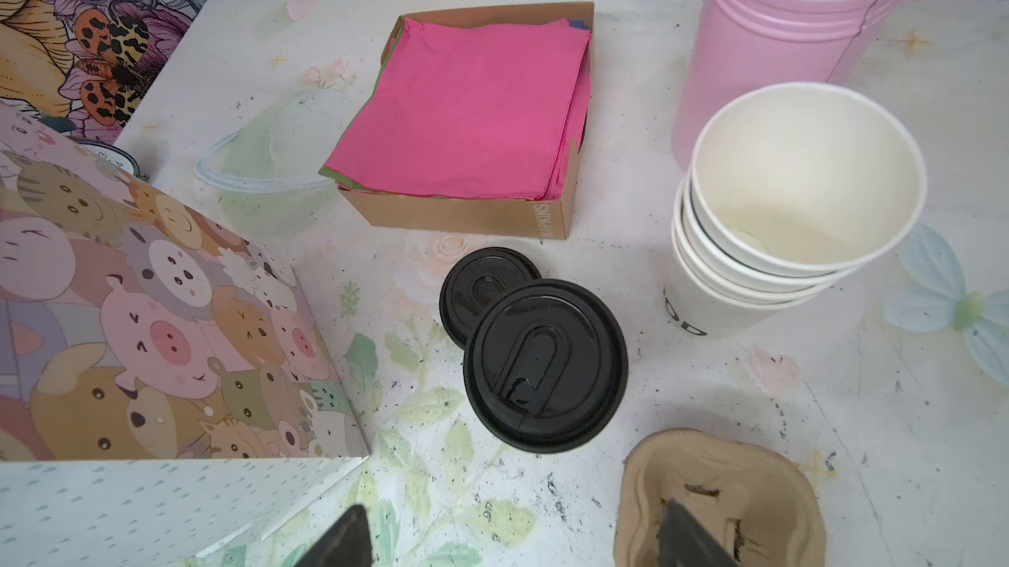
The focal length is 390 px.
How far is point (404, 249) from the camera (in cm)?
38.7
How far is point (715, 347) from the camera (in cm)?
30.4
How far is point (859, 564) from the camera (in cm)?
24.6
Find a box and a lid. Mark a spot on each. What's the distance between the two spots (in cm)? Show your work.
Box: at (508, 217), depth ~ 34.5 cm
Lid: at (546, 349), depth ~ 20.3 cm
Difference across the image ~ 9.2 cm
Depth difference = 34.5 - 20.3 = 14.2 cm
Total distance = sqrt(difference across the image**2 + depth difference**2) = sqrt(9.2**2 + 14.2**2) = 16.9 cm
